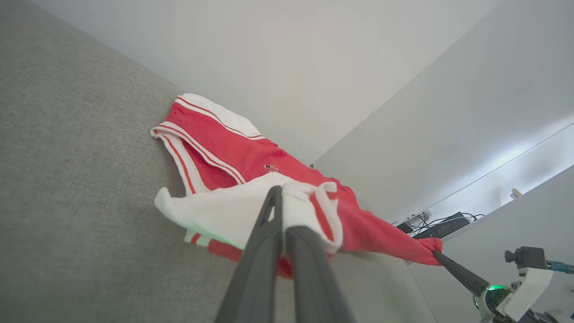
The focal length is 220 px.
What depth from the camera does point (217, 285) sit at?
174 mm

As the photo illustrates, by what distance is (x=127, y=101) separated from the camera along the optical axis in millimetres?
236

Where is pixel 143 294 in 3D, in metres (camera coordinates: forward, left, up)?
(0.138, 0.093, -0.092)

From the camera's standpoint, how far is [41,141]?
15.1 cm

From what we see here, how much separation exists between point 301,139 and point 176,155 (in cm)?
57.0

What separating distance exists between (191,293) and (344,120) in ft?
2.255

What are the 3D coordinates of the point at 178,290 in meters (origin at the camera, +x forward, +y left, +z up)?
(0.154, 0.077, -0.098)

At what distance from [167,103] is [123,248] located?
0.632ft

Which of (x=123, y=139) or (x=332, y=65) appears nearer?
(x=123, y=139)

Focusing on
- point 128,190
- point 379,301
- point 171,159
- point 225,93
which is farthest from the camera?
point 225,93

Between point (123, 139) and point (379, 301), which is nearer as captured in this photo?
point (123, 139)

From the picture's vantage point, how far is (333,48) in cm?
56.0

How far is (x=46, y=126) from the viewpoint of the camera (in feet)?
0.525

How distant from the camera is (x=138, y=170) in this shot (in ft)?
0.622

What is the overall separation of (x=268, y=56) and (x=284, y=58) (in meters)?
0.043

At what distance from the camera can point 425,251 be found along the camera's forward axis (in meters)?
0.347

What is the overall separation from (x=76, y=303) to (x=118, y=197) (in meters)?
0.072

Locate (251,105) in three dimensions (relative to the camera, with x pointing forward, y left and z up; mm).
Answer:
(621, 99, 138)

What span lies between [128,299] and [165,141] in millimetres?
142

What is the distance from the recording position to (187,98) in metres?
0.293

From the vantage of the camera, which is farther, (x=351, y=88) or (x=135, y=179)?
(x=351, y=88)

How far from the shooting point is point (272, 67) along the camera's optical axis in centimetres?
56.3

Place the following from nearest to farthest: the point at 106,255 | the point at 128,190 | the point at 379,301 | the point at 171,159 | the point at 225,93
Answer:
the point at 106,255, the point at 128,190, the point at 171,159, the point at 379,301, the point at 225,93
